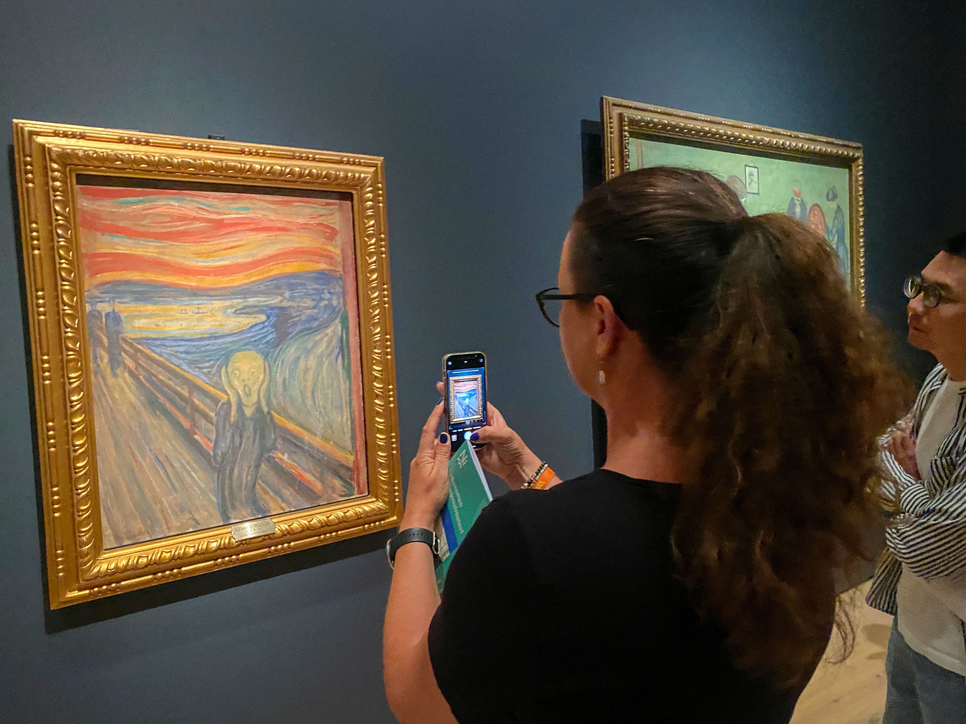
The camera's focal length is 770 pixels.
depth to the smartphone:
1.20 m.
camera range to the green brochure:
0.96 m.
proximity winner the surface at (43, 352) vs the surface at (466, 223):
The surface at (43, 352).
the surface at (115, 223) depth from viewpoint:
1.10 m.
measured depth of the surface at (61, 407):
1.07 m.
